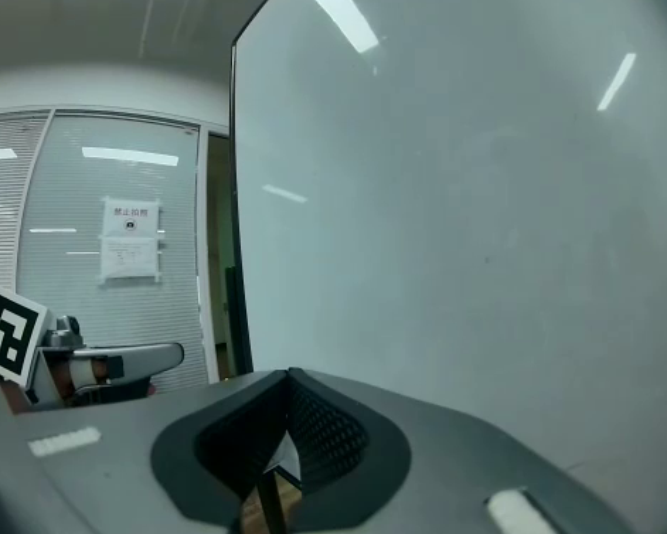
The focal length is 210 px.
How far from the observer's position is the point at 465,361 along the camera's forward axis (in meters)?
0.123

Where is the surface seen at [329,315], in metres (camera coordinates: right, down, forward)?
(-0.003, 0.044, 0.192)

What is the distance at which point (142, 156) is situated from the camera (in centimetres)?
92.9

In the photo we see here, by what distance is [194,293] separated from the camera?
1.096 metres

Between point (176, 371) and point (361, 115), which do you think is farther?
point (176, 371)

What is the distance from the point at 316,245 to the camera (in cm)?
20.1

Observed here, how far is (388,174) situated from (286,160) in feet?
0.421

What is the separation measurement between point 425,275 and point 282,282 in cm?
15.0

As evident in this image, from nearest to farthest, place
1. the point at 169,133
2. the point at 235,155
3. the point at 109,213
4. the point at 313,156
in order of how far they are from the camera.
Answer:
the point at 313,156 < the point at 235,155 < the point at 109,213 < the point at 169,133

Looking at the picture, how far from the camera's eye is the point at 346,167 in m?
0.178

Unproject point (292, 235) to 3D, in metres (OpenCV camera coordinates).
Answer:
(-0.043, -0.033, 0.222)

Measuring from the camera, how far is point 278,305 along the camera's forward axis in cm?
23.8

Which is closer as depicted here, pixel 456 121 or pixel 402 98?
pixel 456 121

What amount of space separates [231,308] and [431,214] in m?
0.284

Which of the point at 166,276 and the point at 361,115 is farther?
the point at 166,276

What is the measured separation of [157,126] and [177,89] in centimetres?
44.3

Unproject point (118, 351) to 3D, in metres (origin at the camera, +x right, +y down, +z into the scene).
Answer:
(-0.164, 0.068, 0.108)

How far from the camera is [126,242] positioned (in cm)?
83.6

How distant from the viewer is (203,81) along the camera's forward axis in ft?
4.136

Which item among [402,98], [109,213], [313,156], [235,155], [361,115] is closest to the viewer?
[402,98]

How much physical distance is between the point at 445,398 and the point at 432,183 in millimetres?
143

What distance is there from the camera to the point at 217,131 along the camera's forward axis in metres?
1.305

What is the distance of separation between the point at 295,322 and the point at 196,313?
1175 mm
